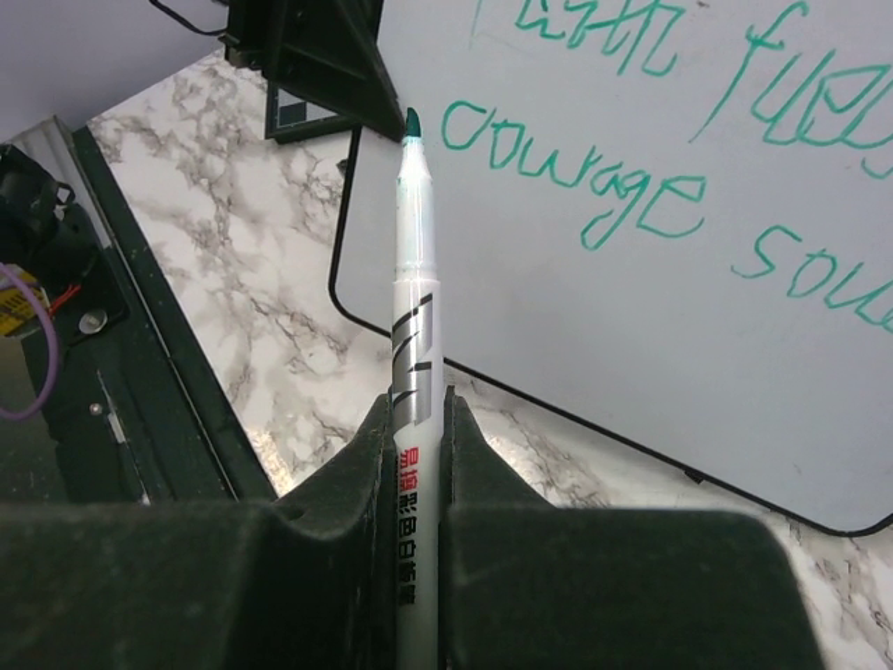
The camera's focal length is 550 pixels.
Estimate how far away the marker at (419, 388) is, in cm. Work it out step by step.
True span ~ 1.0 cm
Endpoints: (392, 388), (444, 388)
Apparent span = 444 - 392 = 52 px
Depth = focal length * true span / apparent span = 550 * 1.0 / 52 = 10.6 cm
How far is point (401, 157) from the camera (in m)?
0.33
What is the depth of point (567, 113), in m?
0.28
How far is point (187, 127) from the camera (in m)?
0.70
